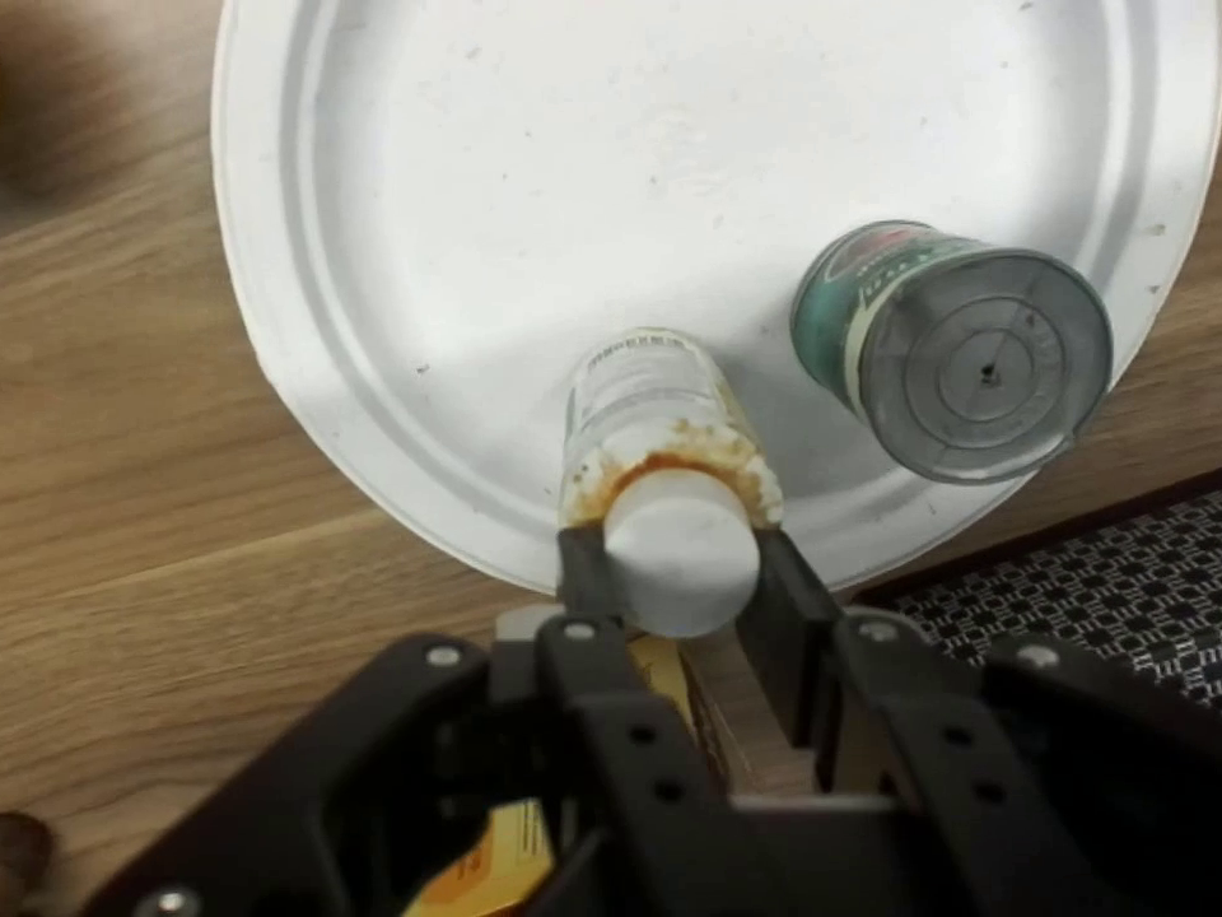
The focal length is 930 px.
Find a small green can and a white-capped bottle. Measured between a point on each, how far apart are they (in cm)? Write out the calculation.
Small green can: pixel (988, 363), depth ≈ 17.1 cm
White-capped bottle: pixel (680, 561), depth ≈ 15.4 cm
Offset across the image ≈ 6.9 cm
Depth offset = 17.1 - 15.4 = 1.7 cm
Total distance = √(offset across the image² + depth offset²) = √(6.9² + 1.7²) = 7.1 cm
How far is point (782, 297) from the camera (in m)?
0.232
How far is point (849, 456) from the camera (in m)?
0.244
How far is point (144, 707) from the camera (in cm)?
29.4
